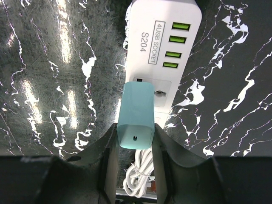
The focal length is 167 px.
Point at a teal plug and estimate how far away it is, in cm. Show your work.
Pixel: (136, 112)
Opposite edges: (132, 149), (142, 82)
Size in pixels = sqrt((142 - 132)**2 + (149 - 82)**2) = 68 px
Actual size ~ 5.6 cm
Distance from the camera = focal length * actual size / size in pixels = 167 * 5.6 / 68 = 13.8 cm
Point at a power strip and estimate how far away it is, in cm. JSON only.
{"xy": [165, 13], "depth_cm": 10.9}
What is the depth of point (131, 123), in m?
0.120
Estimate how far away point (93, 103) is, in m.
0.215
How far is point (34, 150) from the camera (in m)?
0.315
